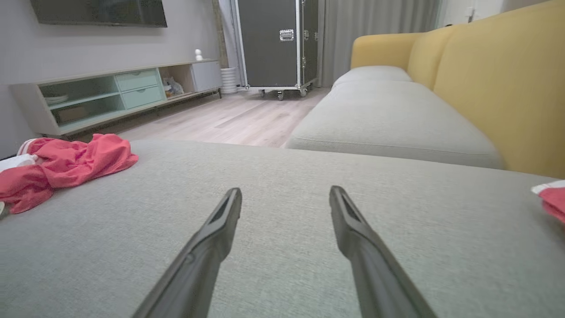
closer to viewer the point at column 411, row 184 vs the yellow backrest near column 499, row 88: the point at column 411, row 184
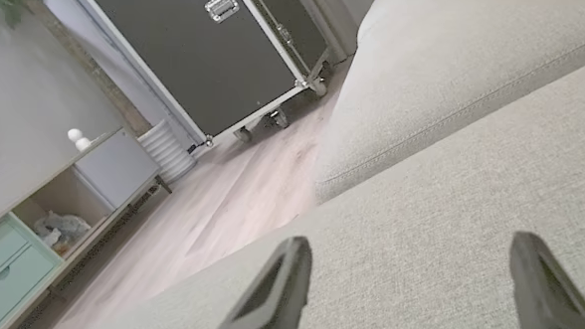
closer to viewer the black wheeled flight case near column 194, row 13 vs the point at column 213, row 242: the point at column 213, row 242
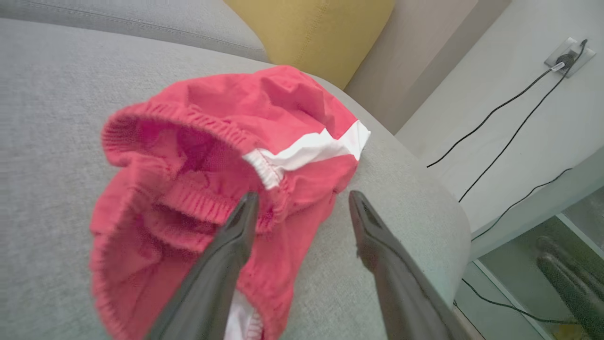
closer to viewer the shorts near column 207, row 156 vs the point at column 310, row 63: the shorts near column 207, row 156
